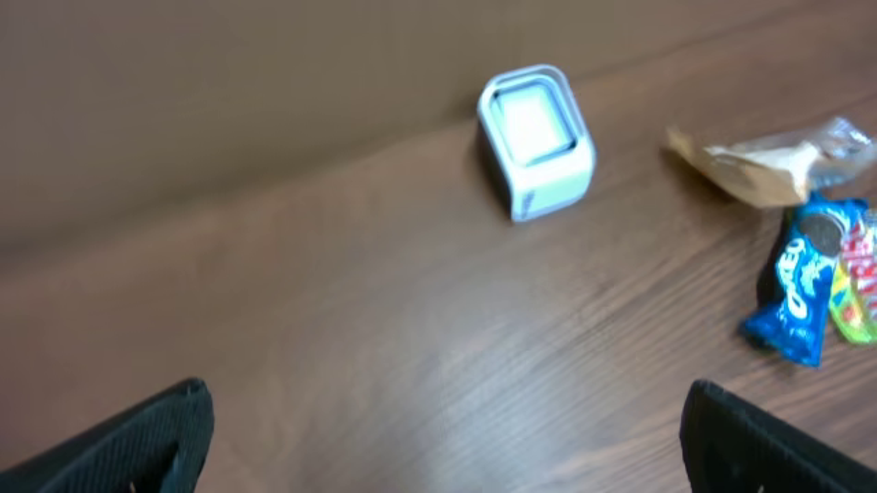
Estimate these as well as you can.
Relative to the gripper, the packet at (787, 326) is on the right.
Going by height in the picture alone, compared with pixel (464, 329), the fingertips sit lower.
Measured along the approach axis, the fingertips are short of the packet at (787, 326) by 239 mm.
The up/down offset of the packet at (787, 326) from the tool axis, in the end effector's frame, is 154 mm down.
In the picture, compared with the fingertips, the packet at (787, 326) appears higher.
